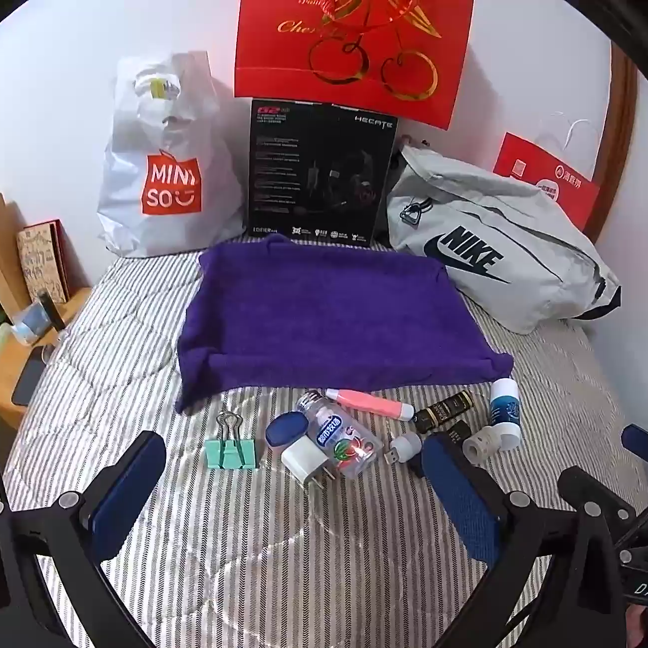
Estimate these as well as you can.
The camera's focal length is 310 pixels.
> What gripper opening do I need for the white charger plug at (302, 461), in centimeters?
I'd put it at 2.9 centimeters.
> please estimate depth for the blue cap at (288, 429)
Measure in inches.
That's 9.3 inches.
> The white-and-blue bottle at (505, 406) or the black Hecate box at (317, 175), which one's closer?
The white-and-blue bottle is closest.
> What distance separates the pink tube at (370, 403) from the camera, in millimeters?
Depth: 282 millimeters.
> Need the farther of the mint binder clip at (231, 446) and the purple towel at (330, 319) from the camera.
The purple towel, I'd say.
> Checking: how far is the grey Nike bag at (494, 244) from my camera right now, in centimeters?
35.0 centimeters from the camera.
